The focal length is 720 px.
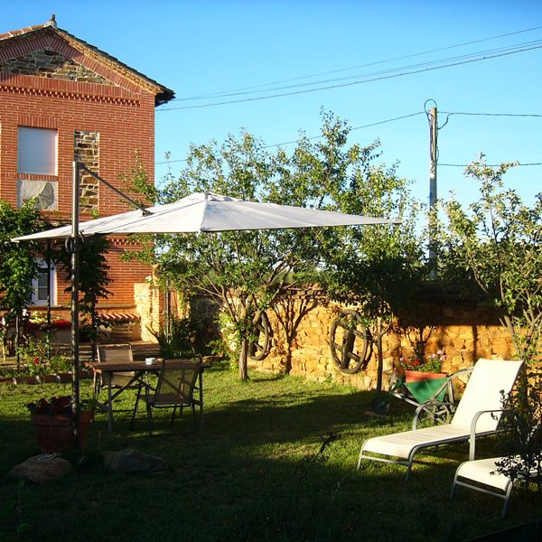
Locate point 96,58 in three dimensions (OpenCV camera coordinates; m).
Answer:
(-4.48, -5.45, 18.39)

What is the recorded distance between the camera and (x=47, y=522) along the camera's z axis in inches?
196

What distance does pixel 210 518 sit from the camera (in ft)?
16.6

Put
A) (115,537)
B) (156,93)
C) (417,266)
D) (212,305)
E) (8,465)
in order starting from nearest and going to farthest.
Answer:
(115,537), (8,465), (417,266), (212,305), (156,93)

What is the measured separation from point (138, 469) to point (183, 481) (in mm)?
518

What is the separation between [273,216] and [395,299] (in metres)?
3.07

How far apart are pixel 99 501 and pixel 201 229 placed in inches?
92.7

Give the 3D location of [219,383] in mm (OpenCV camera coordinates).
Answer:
(-885, 1915, 12227)

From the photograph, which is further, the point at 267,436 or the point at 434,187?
the point at 434,187

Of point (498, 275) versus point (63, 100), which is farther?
point (63, 100)

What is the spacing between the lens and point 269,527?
3779mm

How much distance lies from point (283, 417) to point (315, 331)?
384 centimetres

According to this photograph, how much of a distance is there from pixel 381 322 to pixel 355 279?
2.91ft

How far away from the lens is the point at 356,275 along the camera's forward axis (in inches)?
382

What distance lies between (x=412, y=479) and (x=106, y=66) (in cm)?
1525

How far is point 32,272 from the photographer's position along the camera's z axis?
12766 mm

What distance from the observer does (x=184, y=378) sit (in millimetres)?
8203

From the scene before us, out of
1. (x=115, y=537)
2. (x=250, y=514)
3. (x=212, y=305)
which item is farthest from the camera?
(x=212, y=305)

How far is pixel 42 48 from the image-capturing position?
58.6ft

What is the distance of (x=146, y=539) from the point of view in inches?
183

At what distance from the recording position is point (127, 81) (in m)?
18.8

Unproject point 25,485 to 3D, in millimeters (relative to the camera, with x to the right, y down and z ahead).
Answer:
(-2030, 1775, 5941)
